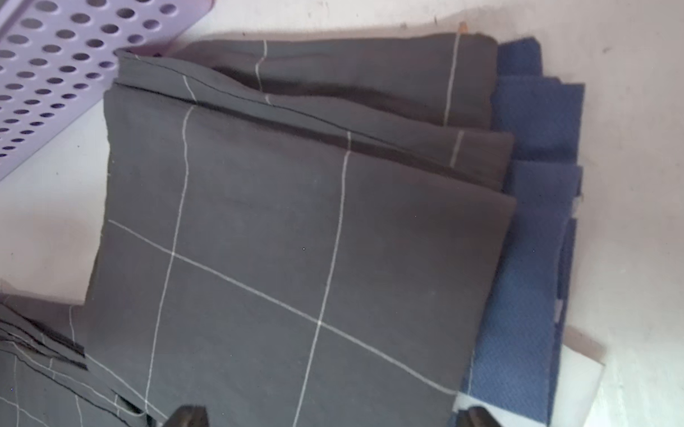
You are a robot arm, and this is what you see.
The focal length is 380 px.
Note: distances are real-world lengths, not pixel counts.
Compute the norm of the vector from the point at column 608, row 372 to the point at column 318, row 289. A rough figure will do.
117 mm.
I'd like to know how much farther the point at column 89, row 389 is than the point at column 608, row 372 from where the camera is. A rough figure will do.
126 mm.
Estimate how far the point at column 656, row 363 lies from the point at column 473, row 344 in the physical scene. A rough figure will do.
62 mm.
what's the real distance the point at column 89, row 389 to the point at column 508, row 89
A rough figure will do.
316 mm.
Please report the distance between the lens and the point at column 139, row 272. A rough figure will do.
226 mm.
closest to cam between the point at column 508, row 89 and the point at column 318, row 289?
The point at column 508, row 89.
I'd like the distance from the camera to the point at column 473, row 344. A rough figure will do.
147 mm.
